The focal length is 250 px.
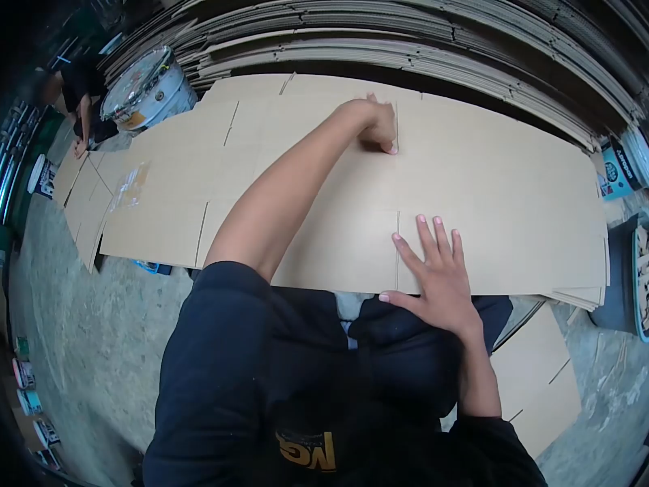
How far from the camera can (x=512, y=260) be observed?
0.390 meters

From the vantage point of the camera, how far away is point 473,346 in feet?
0.938

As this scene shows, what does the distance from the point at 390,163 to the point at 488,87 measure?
0.354m

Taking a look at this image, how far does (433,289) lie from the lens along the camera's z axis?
12.64 inches

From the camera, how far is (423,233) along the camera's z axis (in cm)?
36.4

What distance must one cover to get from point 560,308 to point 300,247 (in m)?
0.840

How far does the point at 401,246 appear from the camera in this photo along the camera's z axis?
1.195 ft

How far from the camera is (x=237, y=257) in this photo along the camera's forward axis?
0.692 feet

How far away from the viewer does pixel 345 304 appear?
2.053ft

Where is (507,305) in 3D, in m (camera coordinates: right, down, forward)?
(0.400, 0.137, 0.431)

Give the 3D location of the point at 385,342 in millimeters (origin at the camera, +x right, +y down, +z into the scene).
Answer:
(116, 192, 447)

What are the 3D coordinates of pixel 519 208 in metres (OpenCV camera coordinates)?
(0.370, -0.071, 0.369)

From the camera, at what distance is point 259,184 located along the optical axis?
0.797 feet

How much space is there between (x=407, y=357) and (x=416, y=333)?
5.1 cm

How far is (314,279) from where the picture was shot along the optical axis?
1.268 ft
